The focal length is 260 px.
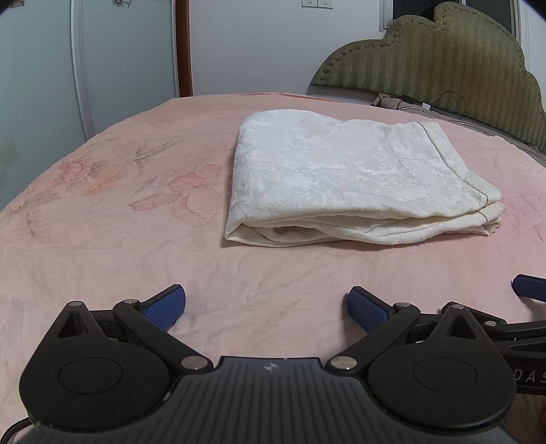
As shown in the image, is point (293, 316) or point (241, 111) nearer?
point (293, 316)

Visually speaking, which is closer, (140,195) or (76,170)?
(140,195)

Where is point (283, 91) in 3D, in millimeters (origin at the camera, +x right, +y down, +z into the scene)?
(64, -779, 1287)

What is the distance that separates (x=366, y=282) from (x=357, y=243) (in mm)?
35

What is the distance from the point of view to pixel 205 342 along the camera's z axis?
118 millimetres

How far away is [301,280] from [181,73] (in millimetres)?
1519

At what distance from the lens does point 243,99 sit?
556 millimetres

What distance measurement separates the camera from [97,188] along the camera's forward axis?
22.3cm

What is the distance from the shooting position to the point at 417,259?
0.166m

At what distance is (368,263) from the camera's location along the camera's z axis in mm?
163

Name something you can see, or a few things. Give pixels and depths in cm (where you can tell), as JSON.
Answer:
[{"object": "pink floral blanket", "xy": [120, 218], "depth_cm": 18.8}, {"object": "black cable", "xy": [464, 102]}, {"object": "olive padded headboard", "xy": [443, 61], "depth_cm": 93.7}]

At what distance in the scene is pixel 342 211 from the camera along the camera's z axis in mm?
152

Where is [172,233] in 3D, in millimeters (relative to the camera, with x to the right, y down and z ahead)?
(-74, 2, 180)

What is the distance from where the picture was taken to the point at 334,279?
0.502 feet

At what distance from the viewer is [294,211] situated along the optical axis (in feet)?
0.500

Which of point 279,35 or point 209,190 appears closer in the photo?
point 209,190

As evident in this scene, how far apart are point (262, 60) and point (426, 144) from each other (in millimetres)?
1261

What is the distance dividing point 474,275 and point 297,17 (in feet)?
4.745
